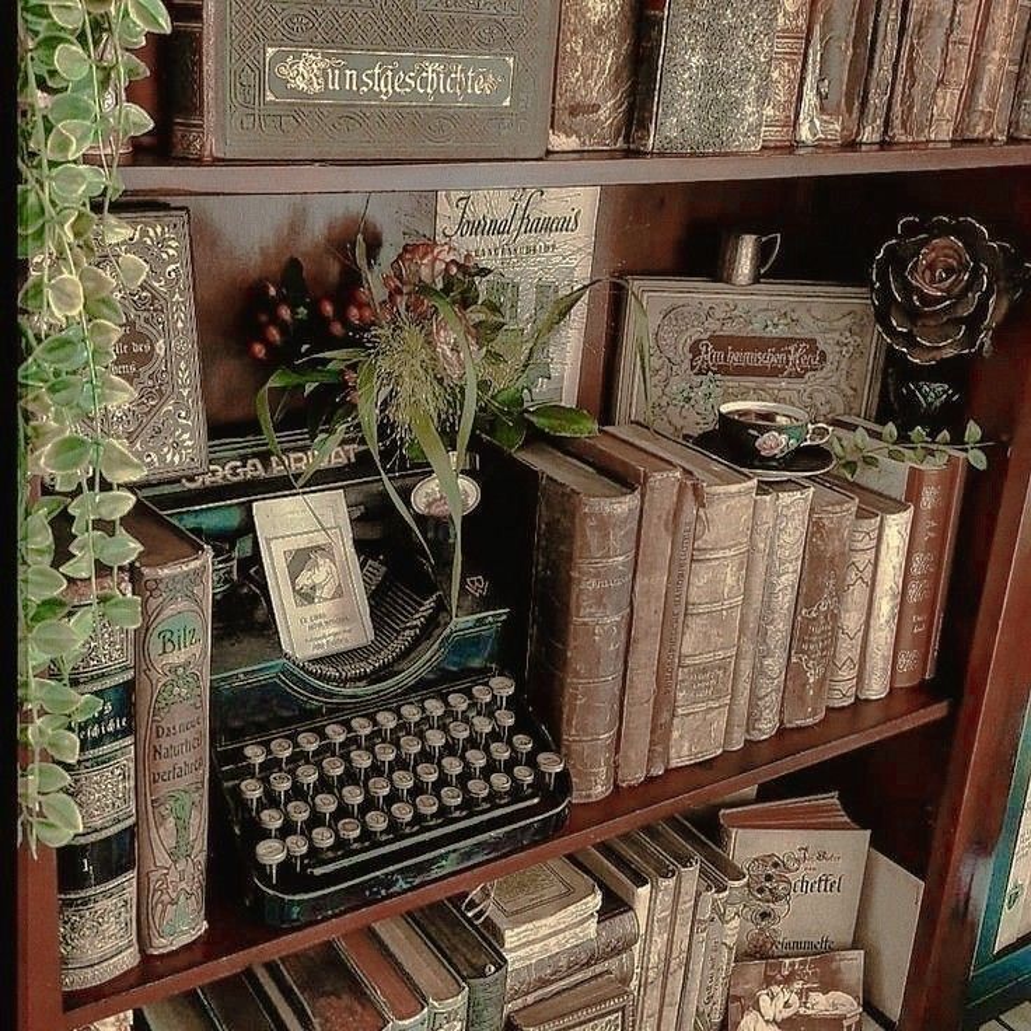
<question>From the camera, how far is the leather bound book seen at (173,727)? Round it.</question>
<answer>1.3 m</answer>
<question>Depth estimate for the eucalyptus sprig seen at (905,447), please. Round it.</question>
<answer>1.6 m</answer>
<question>Depth of the metal rose ornament from the viewer? Round it.</question>
<answer>1.6 m</answer>
<question>I'd like to know the distance between the leather bound book seen at (173,727) and the typewriter keyboard seen at (390,796). Round it.</question>
<answer>0.2 m</answer>
<question>For this image, is the paper card on typewriter seen at (313,573) less than 0.7 m away from the camera?</question>
<answer>no</answer>
<question>Judging from the image, how far is the vintage typewriter seen at (362,712) from the eucalyptus sprig seen at (905,447)? Round it.</question>
<answer>0.5 m</answer>
